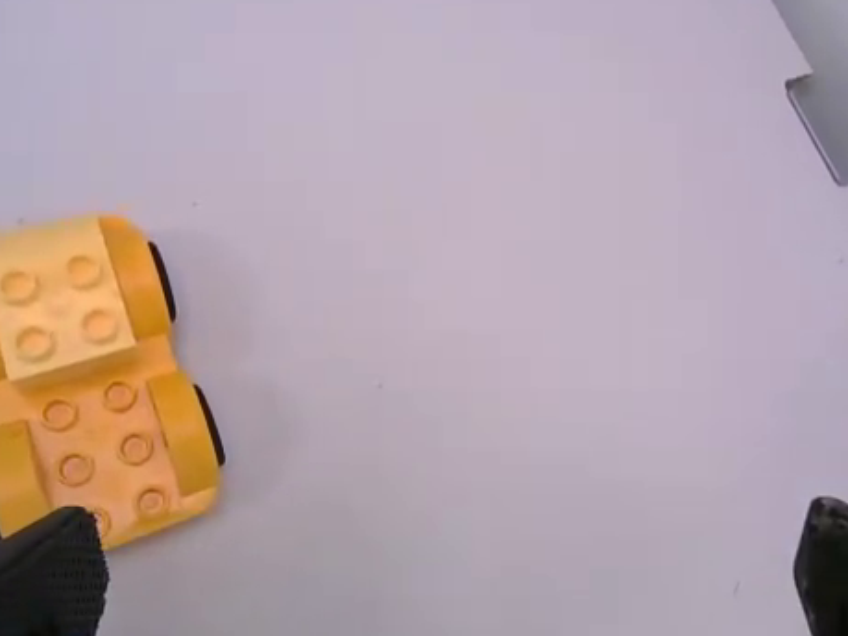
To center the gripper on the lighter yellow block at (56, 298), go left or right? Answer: left
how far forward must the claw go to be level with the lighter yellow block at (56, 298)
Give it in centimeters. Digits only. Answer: 9.9
